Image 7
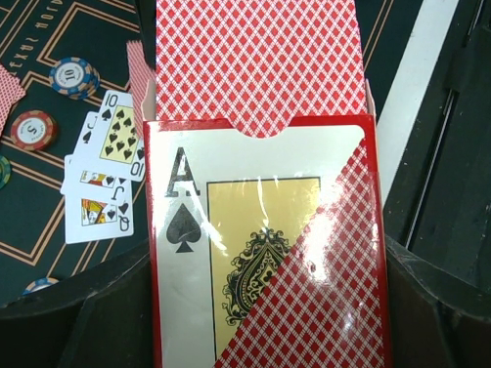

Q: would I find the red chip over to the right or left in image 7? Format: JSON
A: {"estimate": "left"}
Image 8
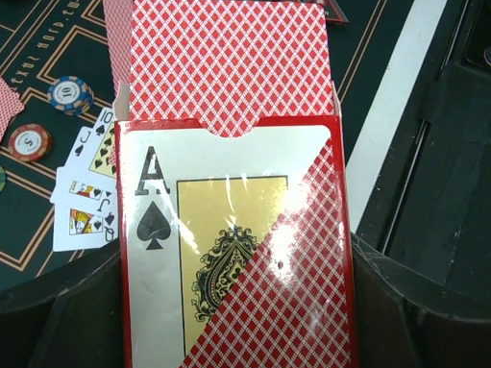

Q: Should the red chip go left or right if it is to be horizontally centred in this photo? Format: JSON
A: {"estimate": "right"}
